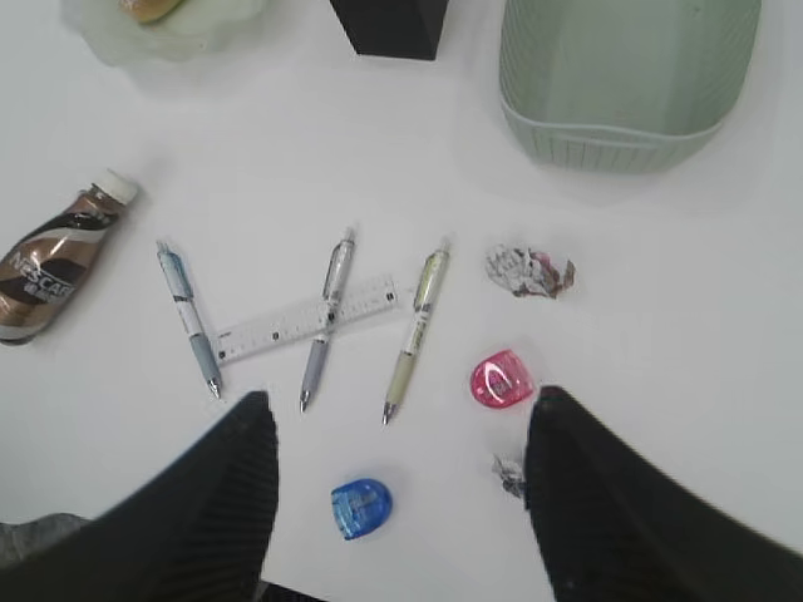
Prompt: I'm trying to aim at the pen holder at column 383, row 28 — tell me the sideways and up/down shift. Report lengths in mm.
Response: left 3; up 50

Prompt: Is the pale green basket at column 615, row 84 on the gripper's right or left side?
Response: right

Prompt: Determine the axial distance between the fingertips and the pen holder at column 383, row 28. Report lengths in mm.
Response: 428

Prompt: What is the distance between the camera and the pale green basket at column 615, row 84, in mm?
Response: 478

